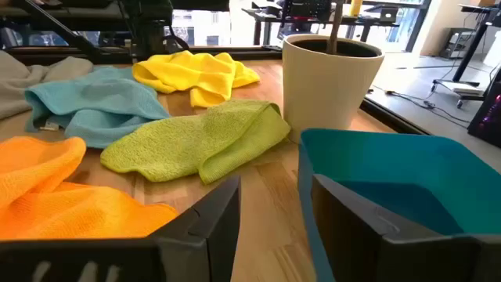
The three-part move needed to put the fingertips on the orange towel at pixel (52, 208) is 7.8 inches to the left, 3.4 inches down and 4.0 inches forward.
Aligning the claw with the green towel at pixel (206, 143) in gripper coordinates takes 2.8 inches to the left and 2.3 inches down.
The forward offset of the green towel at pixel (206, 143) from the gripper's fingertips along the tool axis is 7.9 inches.
